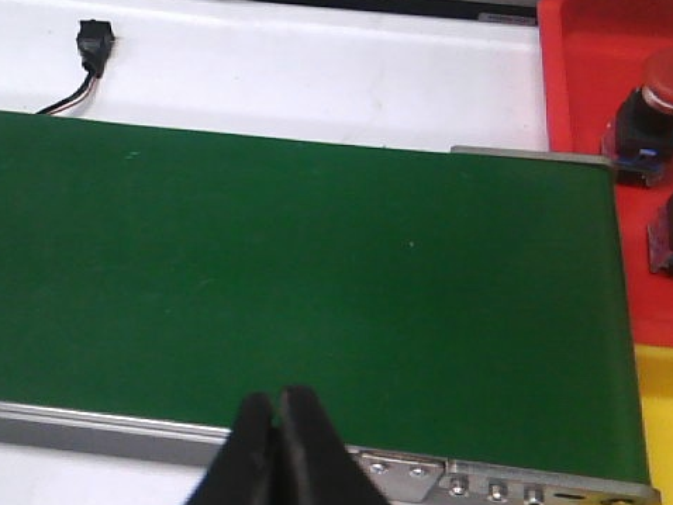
(1) Someone directly behind the camera, looking where it looks, wants to face the yellow tray at (656,500). Should they turn right or left?
Solution: right
(2) Starting from the middle of the photo, should the arm slide right or left to avoid the red tray at (594,34)?
Solution: left
